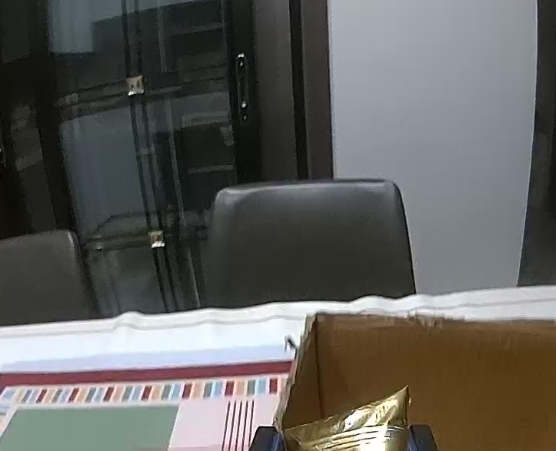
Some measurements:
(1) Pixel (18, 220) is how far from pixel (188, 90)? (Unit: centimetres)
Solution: 81.4 cm
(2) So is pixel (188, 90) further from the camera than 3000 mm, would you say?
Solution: No
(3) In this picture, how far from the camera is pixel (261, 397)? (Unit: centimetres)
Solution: 47.9 cm
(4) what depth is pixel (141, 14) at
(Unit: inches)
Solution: 52.3 in
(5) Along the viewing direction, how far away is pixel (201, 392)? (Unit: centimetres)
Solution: 49.8 cm
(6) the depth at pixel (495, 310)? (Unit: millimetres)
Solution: 602 mm
